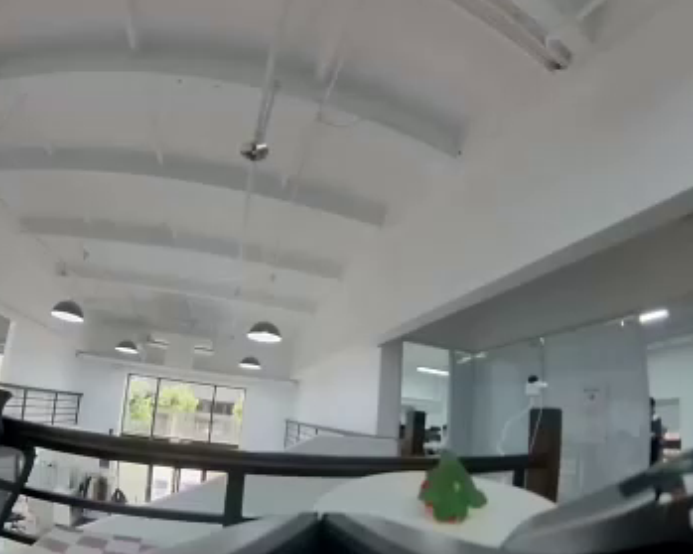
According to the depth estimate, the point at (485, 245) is 225 cm from the camera.
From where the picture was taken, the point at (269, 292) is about 533 cm away.
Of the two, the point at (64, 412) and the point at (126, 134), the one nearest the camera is the point at (126, 134).
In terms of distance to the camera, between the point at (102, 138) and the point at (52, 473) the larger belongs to the point at (52, 473).
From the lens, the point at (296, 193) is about 358 cm away.
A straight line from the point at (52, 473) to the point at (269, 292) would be 549 cm long.
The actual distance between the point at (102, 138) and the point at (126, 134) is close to 29 cm.
